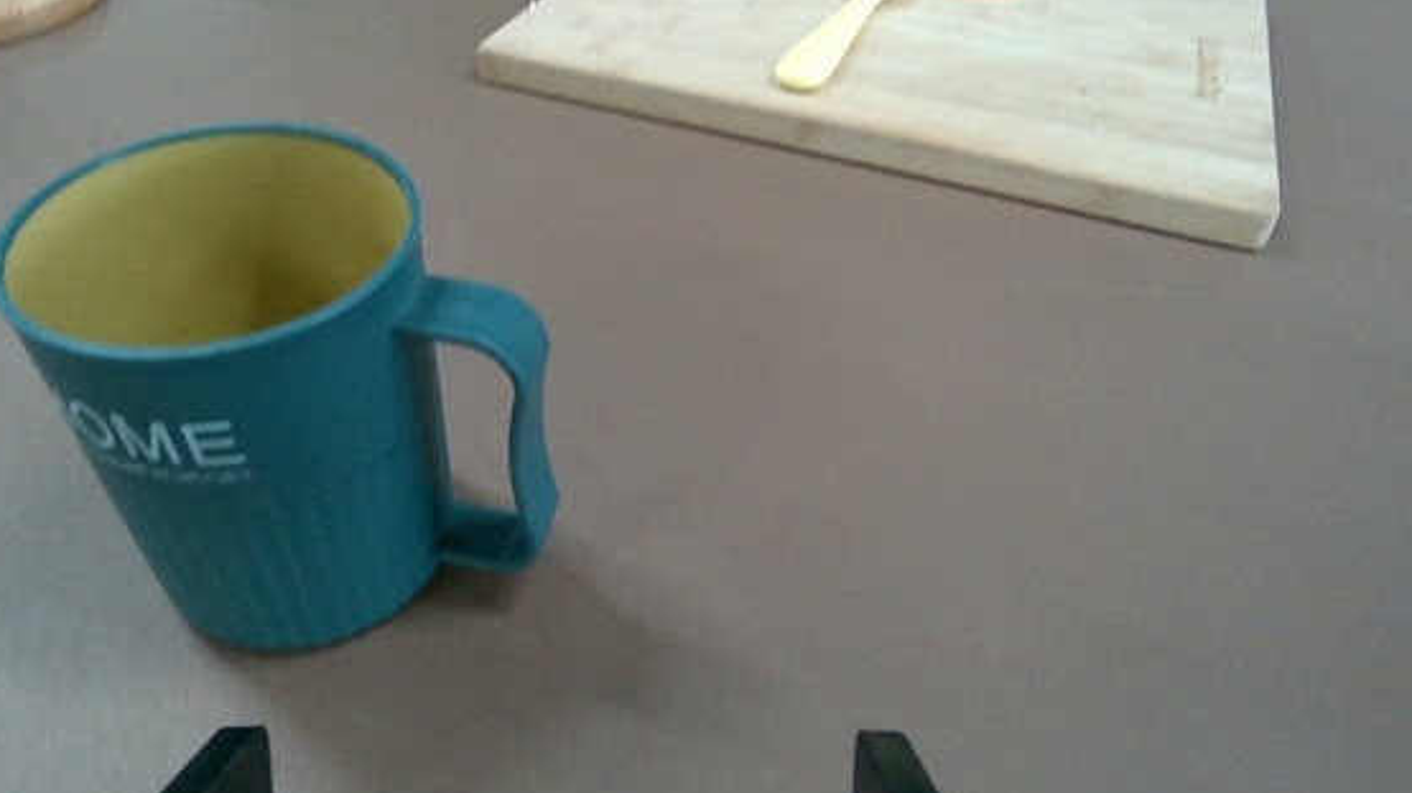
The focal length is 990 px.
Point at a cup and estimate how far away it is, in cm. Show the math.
Pixel: (228, 314)
Opposite edges: (165, 137), (426, 581)
Size in the image = sqrt((426 - 165)**2 + (581 - 137)**2) = 515 px
True size ~ 12.0 cm
Depth = focal length * true size / size in the image = 990 * 12.0 / 515 = 23.1 cm
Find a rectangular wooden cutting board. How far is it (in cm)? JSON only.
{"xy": [1107, 90], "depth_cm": 41.8}
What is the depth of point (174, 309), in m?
0.240
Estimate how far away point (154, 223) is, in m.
0.228
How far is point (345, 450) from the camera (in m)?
0.200
